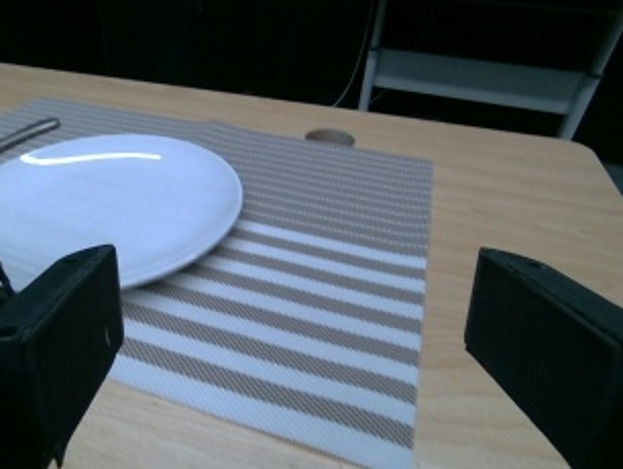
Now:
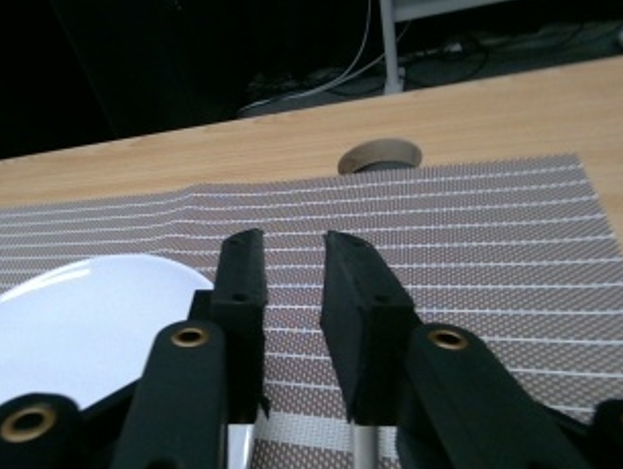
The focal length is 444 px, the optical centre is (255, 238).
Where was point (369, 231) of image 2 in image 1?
[314, 166]
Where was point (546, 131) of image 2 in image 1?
[424, 148]
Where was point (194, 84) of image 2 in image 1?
[192, 77]
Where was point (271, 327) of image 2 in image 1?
[249, 192]
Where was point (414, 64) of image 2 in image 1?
hidden
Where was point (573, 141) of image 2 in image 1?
[434, 156]
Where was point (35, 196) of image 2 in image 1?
[88, 99]
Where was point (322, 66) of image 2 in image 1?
[304, 101]
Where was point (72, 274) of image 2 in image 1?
[130, 140]
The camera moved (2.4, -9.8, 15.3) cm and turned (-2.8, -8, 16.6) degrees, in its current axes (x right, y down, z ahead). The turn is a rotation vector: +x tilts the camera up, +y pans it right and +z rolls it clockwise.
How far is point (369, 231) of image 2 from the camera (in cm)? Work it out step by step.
In image 1: (314, 166)
Lens distortion: small
Corrected for the turn = (314, 166) rotated by (2.8, 8, -16.6) degrees = (351, 118)
Disparity in y = 118 - 231 = -113 px
Pixels from centre = 118 - 238 = -120 px
Depth = (focal length * move down - pixels from centre * move ahead) / disparity = (444 * (-9.8) - (-120) * 15.3) / (-113) = (-4351.2 - (-1836)) / (-113) = -2515.2 / (-113) = 22.3 cm
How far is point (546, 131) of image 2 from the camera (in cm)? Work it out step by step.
In image 1: (424, 148)
Lens distortion: small
Corrected for the turn = (424, 148) rotated by (2.8, 8, -16.6) degrees = (462, 61)
Disparity in x = 462 - 546 = -84 px
Pixels from centre = 462 - 255 = 207 px
Depth = (focal length * move right - pixels from centre * move ahead) / disparity = (444 * 2.4 - 207 * 15.3) / (-84) = (1065.6 - 3167.1) / (-84) = -2101.5 / (-84) = 25.0 cm
